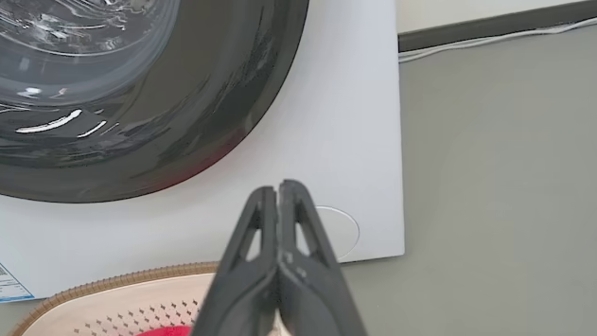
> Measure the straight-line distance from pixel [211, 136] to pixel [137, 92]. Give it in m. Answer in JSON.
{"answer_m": 0.075}
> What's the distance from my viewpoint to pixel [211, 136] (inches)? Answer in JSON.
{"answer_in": 16.1}
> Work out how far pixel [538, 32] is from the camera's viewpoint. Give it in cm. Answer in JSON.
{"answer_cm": 87.6}
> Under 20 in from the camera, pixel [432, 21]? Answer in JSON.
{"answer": false}
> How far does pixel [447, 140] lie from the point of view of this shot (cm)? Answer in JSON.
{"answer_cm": 73.8}
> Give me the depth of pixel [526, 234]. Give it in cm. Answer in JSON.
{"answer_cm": 60.2}
